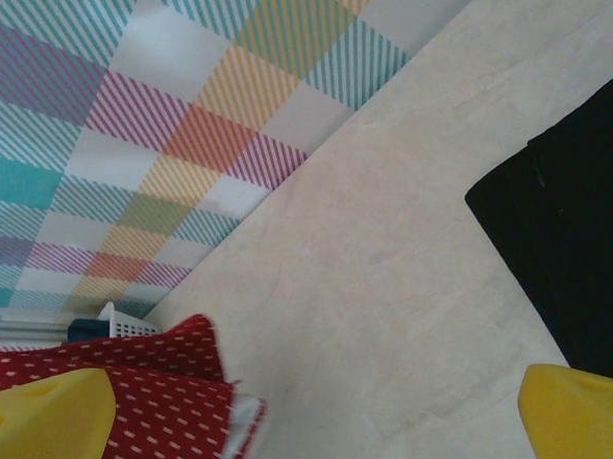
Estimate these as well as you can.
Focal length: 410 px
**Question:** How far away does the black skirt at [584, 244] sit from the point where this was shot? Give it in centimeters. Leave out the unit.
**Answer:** 26.4

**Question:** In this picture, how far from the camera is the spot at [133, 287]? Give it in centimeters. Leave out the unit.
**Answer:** 78.7

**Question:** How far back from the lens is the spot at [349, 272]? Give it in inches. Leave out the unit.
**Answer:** 17.4

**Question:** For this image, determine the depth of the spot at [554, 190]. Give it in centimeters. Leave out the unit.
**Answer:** 28.5

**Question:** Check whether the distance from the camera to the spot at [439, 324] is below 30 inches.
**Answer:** yes

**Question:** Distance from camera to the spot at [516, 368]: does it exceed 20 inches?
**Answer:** no

